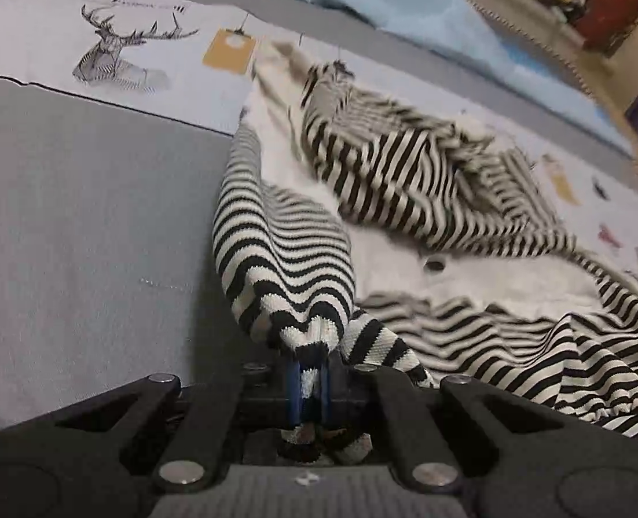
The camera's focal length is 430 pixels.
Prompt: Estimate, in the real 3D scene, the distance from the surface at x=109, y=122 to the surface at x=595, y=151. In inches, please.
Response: 42.0 in

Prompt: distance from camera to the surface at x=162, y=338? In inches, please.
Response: 11.8 in

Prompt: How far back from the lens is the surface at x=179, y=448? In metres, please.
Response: 0.067 m

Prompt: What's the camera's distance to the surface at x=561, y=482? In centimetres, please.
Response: 5.3 cm

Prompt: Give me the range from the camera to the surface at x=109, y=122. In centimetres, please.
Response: 39.0 cm

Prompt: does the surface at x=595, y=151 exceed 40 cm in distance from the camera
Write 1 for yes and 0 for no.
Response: 1

